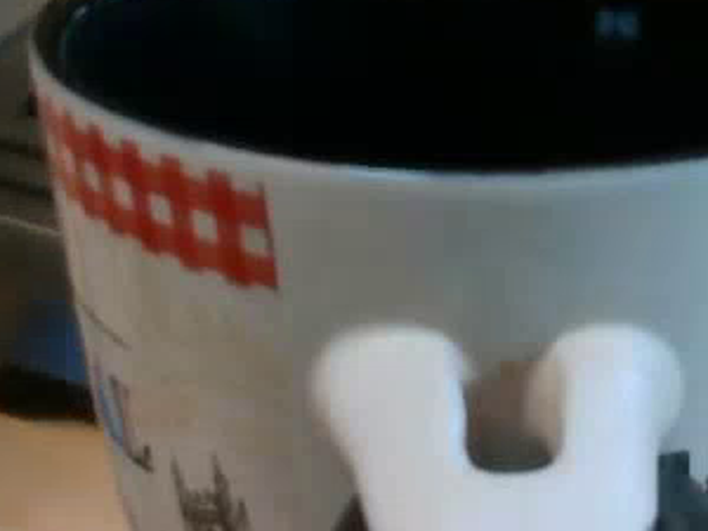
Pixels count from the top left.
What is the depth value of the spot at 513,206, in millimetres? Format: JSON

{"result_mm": 107}

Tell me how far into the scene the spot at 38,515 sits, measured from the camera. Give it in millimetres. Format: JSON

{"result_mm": 387}

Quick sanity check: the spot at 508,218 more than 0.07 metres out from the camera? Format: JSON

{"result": true}

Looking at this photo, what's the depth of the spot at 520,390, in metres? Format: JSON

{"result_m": 0.12}

